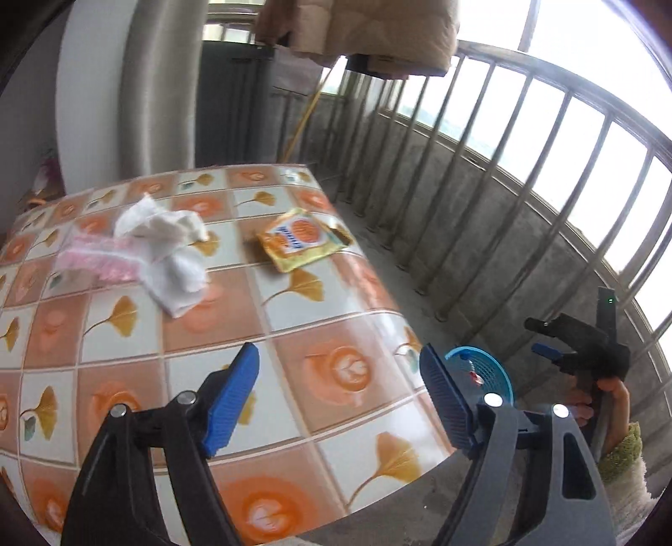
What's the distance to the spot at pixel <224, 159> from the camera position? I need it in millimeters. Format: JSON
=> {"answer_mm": 812}
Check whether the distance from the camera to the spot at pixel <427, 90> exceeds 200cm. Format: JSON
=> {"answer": false}
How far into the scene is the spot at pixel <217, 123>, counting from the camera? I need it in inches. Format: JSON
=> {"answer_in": 27.6}
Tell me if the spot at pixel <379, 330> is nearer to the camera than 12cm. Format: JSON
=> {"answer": false}
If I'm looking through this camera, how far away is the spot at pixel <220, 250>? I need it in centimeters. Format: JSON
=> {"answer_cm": 27.6}
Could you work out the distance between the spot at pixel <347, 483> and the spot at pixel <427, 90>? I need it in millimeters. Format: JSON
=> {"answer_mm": 1200}
